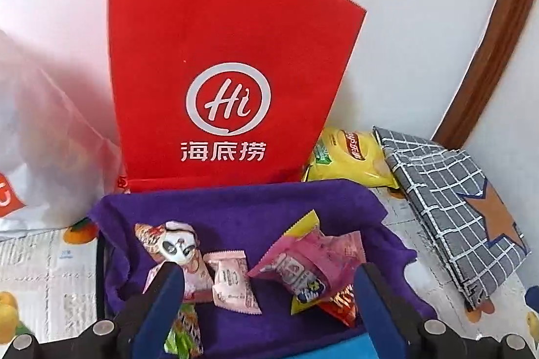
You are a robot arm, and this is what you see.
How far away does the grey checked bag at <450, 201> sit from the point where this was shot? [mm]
About 474 mm from the camera.
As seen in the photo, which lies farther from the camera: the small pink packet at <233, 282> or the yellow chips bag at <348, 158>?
I'd go with the yellow chips bag.
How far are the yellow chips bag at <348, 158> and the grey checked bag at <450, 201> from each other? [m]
~0.221 m
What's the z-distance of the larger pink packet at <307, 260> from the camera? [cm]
Close to 28.4 cm.
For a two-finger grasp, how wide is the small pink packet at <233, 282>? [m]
Close to 0.040 m.
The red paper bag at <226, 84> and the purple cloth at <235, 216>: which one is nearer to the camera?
It looks like the red paper bag is nearer.
